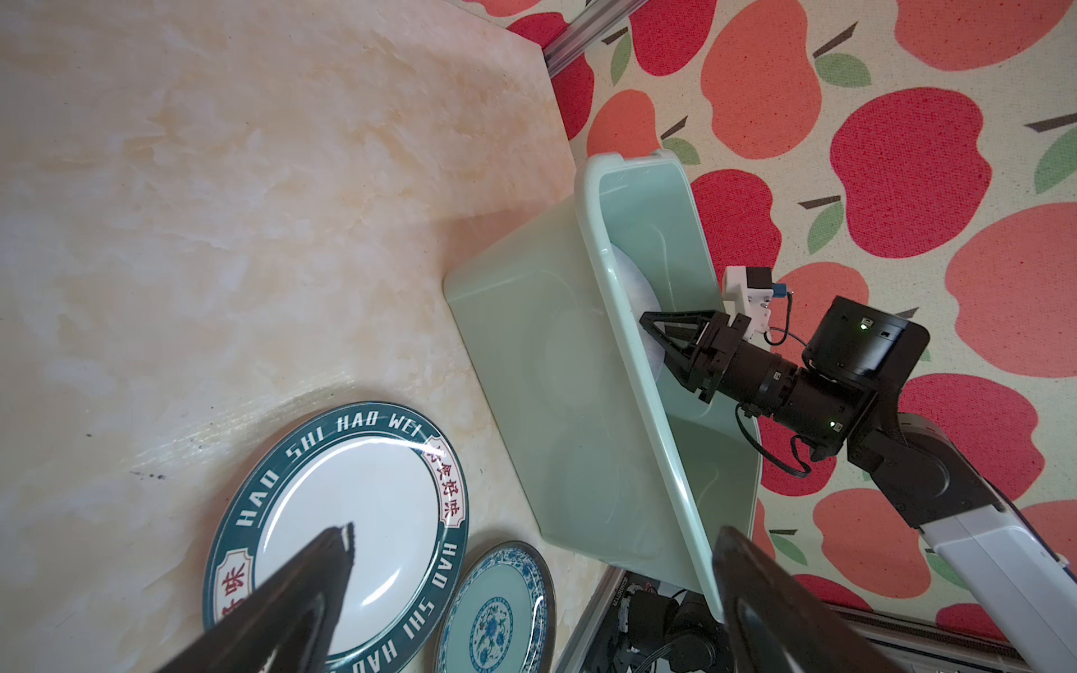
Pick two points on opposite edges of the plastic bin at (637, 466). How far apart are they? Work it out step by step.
True size ≈ 29.9 cm
Edges: (557, 205), (664, 580)
Size in the image = sqrt((664 - 557)^2 + (580 - 205)^2) = 390 px
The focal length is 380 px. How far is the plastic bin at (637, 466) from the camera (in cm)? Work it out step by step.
Distance from the camera = focal length * true size / size in the image = 380 * 29.9 / 390 = 29.1 cm
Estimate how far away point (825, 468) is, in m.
0.608
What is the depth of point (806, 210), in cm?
53.1
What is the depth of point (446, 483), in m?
0.330
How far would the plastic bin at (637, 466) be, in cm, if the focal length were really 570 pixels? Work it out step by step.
Distance from the camera = focal length * true size / size in the image = 570 * 29.9 / 390 = 43.7 cm
